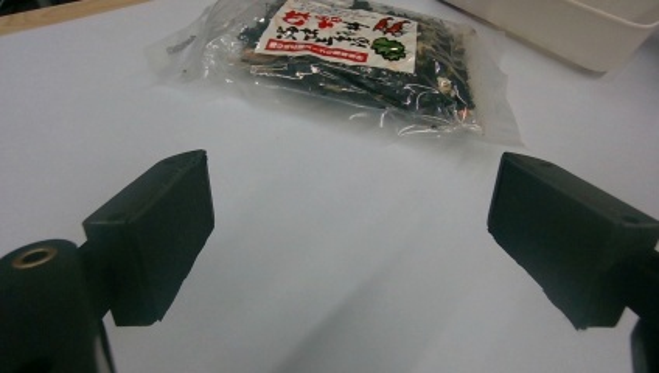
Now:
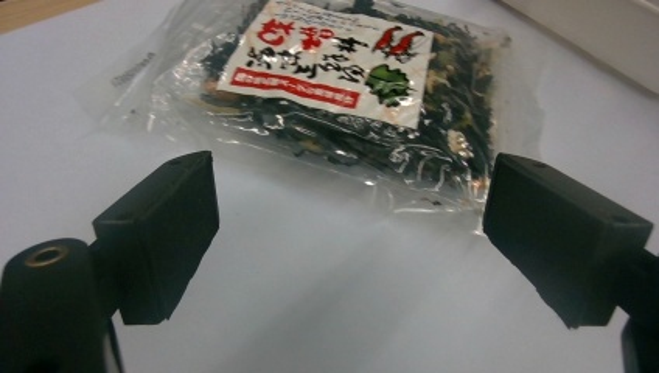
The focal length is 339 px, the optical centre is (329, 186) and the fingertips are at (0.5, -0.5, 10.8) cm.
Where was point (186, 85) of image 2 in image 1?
[230, 49]
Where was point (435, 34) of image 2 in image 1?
[419, 23]
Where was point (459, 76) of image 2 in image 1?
[441, 46]
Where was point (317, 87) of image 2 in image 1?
[335, 50]
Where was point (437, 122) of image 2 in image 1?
[428, 71]
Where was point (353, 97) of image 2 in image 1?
[363, 55]
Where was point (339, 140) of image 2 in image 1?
[356, 81]
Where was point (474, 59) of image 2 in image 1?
[451, 39]
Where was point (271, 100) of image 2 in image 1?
[300, 57]
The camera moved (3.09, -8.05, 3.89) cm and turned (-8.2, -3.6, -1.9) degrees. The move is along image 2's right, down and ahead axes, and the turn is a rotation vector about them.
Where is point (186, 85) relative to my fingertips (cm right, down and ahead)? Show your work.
Match in image 1: (230, 49)
Lens distortion: small
Corrected for the turn = (230, 49) rotated by (8.2, 3.6, 1.9) degrees = (252, -12)
Shift in y = -12 − 85 = -97 px
Pixels from centre = -12 − 186 = -198 px
Depth = (focal length × move down − pixels from centre × move ahead) / shift = (339 × (-8.05) − (-198) × 3.89) / (-97) = (-2728.95 − (-770.22)) / (-97) = -1958.73 / (-97) = 20.2 cm
Right of the camera = (x − centre x) × depth / focal length = (186 − 329) × 20.2 / 339 = -8.5 cm
Down from the camera = (y − centre y) × depth / focal length = (85 − 186) × 20.2 / 339 = -6.0 cm
From the fingertips = (right, down, depth) − fingertips = (-8.5, -6.0, 20.2) − (0.5, -0.5, 10.8) = (-9.0, -5.5, 9.4) cm
If I closed now, would that point be between the fingertips? no
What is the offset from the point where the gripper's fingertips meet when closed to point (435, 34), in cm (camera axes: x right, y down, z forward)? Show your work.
Match in image 1: (419, 23)
Lens distortion: small
Corrected for the turn = (419, 23) rotated by (8.2, 3.6, 1.9) degrees = (458, -42)
Shift in y = -42 − 34 = -76 px
Pixels from centre = -42 − 186 = -228 px
Depth = (focal length × move down − pixels from centre × move ahead) / shift = (339 × (-8.05) − (-228) × 3.89) / (-76) = (-2728.95 − (-886.92)) / (-76) = -1842.03 / (-76) = 24.2 cm
Right of the camera ≈ 7.7 cm
Down from the camera ≈ -11.0 cm
From the fingertips = (right, down, depth) − fingertips = (7.7, -11.0, 24.2) − (0.5, -0.5, 10.8) = (7.2, -10.5, 13.4) cm
If I closed now, would that point be between the fingertips? no
